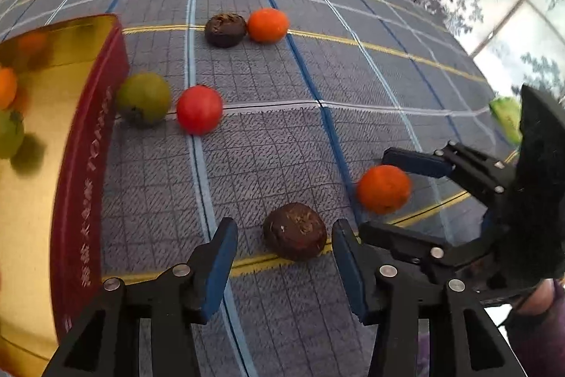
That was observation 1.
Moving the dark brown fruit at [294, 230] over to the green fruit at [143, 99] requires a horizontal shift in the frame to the left.
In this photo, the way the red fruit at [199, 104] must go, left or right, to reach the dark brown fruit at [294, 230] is right.
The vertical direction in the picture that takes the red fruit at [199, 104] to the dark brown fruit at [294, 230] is down.
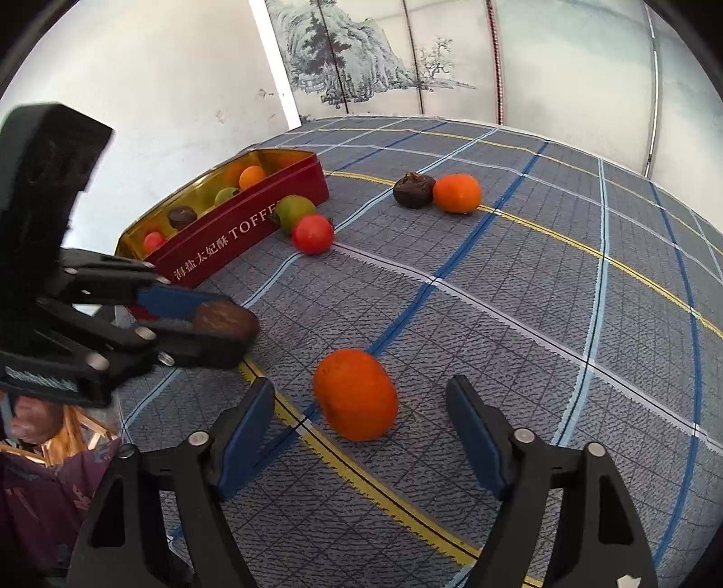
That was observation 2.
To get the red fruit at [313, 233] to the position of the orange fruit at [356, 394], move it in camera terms 3.2 cm right, 8.3 cm down and 10.0 cm back.
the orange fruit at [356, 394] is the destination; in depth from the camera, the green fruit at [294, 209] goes closer
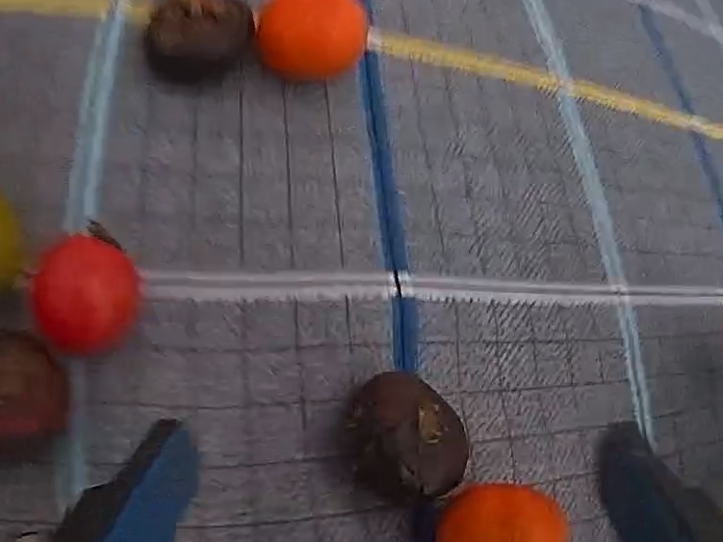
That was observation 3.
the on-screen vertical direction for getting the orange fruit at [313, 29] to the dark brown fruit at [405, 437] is down
